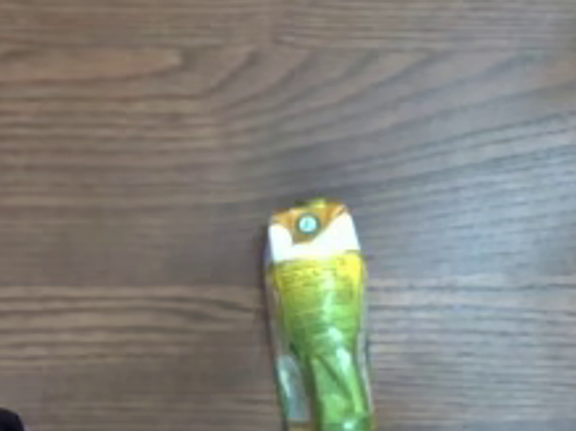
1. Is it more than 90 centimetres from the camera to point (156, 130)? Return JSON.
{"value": false}
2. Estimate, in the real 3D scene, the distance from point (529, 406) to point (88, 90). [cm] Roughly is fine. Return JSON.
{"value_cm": 28}
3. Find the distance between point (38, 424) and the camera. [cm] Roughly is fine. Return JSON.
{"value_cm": 44}
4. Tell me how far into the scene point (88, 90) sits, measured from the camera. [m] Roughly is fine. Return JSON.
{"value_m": 0.46}
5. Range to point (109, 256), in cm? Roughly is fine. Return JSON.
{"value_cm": 45}
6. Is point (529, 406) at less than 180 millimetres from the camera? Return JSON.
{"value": false}
